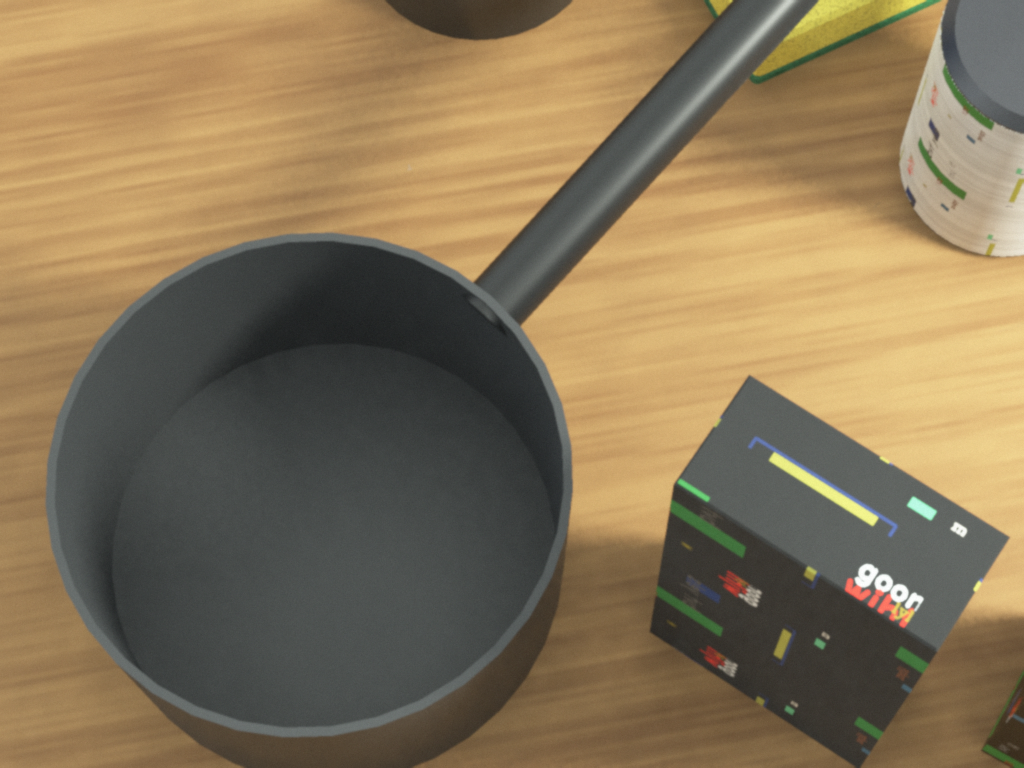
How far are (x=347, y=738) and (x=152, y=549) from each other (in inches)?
5.55

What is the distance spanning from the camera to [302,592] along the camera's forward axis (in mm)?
845

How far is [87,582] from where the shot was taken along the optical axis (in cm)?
79.1

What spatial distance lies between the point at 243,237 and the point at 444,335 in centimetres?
10.3

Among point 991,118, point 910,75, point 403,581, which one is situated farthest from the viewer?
point 910,75

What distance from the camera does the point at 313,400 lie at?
0.869 meters

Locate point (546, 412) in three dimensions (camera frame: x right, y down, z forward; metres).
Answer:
(0.011, 0.009, 0.790)

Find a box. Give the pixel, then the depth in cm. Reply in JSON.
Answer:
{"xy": [813, 570], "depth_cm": 66.5}

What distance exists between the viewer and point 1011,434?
86.5 centimetres

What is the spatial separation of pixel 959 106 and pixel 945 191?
59mm

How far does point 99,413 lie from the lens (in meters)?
0.804

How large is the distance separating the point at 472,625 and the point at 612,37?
0.240 metres

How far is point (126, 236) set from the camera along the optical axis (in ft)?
2.942

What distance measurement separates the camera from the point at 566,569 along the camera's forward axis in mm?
851

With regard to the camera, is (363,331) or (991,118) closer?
(991,118)

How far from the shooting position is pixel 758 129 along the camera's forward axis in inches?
35.73

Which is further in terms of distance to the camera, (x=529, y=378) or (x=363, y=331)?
(x=363, y=331)

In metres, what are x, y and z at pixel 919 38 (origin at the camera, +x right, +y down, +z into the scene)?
(0.158, -0.134, 0.919)
